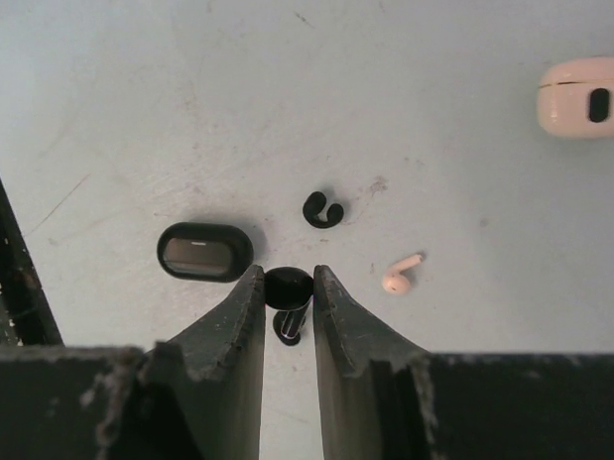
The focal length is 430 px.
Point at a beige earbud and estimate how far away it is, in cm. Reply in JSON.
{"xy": [394, 282], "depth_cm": 27.8}
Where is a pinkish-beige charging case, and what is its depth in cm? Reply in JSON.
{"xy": [592, 88], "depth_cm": 23.7}
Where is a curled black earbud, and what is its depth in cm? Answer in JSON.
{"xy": [314, 202], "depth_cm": 28.1}
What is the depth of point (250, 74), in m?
0.292
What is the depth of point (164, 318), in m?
0.315
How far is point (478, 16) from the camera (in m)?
0.266
